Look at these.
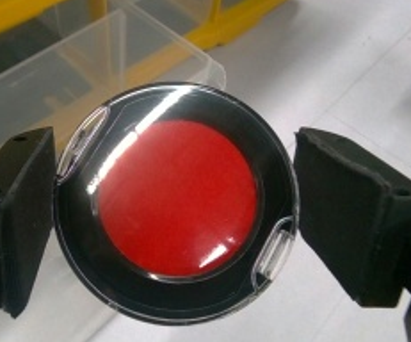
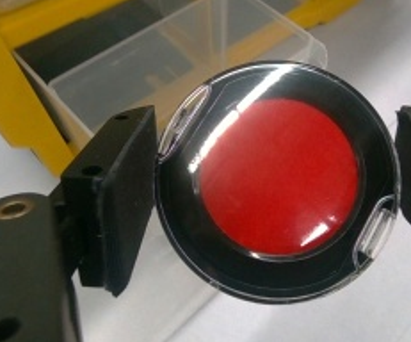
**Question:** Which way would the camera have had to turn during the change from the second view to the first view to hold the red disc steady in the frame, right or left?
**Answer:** left

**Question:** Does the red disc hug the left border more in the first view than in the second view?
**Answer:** yes

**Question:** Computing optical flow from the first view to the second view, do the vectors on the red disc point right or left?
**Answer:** right

